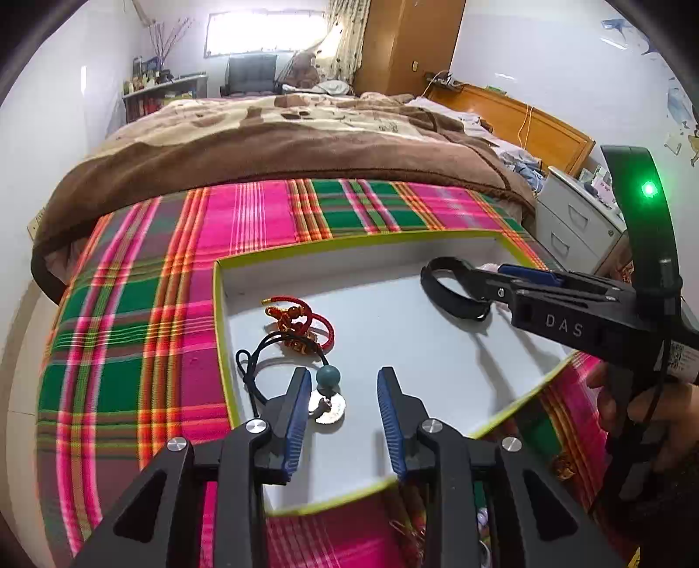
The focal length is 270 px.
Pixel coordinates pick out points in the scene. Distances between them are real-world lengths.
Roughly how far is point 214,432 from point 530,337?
9.93 inches

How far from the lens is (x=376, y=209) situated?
0.293 m

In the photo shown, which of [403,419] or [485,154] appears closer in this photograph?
[403,419]

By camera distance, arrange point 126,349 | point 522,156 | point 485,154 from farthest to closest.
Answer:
point 522,156
point 485,154
point 126,349

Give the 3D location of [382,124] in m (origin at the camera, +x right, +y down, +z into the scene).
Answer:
(0.147, -0.731, 0.900)

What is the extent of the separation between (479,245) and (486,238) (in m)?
0.013

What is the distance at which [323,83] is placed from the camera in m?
1.890

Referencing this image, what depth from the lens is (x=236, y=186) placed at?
28.7 cm

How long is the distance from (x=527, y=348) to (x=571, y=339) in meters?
0.114

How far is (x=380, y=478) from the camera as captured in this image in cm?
11.8

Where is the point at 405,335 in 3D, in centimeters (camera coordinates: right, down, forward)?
(4.1, 2.1, 18.2)

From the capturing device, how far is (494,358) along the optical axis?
0.179 metres

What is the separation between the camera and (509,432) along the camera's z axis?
0.468ft

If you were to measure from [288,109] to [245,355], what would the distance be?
1041mm

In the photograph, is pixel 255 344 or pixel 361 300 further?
pixel 361 300

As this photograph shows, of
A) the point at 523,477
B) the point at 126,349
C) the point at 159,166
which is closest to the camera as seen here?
the point at 523,477

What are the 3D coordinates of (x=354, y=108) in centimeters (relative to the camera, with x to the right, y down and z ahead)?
(4.1, -95.5, 104.3)

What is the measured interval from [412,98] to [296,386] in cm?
234.8

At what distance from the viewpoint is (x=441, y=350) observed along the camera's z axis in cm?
17.8

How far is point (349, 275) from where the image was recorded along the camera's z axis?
0.207 meters

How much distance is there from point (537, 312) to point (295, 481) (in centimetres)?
14.7

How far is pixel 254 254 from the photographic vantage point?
6.62 inches

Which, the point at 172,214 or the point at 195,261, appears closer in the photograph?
the point at 195,261
